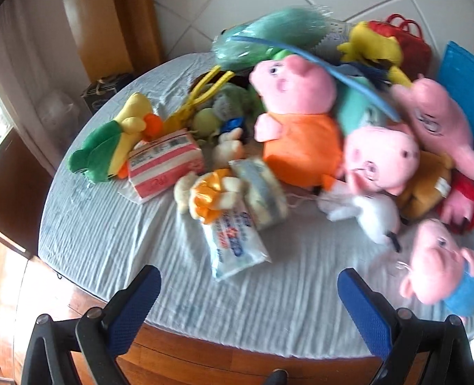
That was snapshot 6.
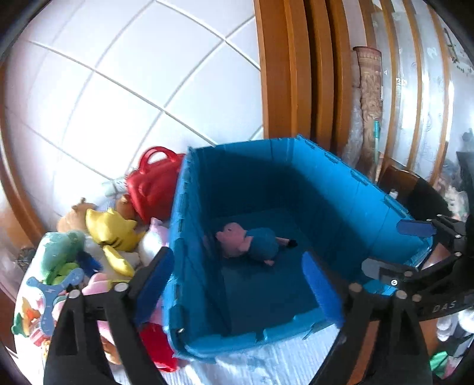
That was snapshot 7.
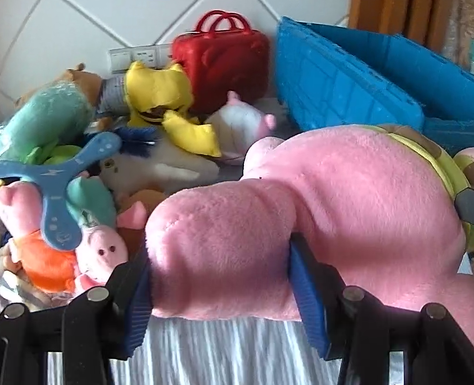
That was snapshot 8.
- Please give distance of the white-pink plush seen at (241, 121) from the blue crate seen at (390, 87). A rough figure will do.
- approx. 333 millimetres
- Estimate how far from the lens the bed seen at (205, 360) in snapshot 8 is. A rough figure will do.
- approx. 351 millimetres
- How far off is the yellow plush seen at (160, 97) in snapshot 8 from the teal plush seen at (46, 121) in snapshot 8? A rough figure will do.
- approx. 231 millimetres
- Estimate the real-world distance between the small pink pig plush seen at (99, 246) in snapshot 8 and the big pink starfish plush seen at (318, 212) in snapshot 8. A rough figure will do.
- approx. 278 millimetres
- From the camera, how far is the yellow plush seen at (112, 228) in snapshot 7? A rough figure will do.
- approx. 448 millimetres
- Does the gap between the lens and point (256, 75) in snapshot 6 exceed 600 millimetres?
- no
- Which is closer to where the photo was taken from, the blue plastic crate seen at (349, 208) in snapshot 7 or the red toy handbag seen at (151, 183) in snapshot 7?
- the blue plastic crate
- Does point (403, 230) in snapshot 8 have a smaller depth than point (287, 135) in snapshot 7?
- yes
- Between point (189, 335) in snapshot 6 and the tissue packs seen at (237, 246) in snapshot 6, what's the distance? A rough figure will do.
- approx. 130 millimetres
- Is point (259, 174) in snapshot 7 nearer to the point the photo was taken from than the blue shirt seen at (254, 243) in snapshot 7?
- no
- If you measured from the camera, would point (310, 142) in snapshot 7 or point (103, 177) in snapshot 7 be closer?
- point (310, 142) in snapshot 7
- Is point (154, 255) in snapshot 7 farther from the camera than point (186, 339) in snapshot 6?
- no
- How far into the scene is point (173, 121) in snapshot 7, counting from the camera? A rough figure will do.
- approx. 706 millimetres
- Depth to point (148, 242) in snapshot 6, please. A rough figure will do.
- approx. 281 millimetres
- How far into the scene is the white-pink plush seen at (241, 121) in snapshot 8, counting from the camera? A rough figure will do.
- approx. 593 millimetres
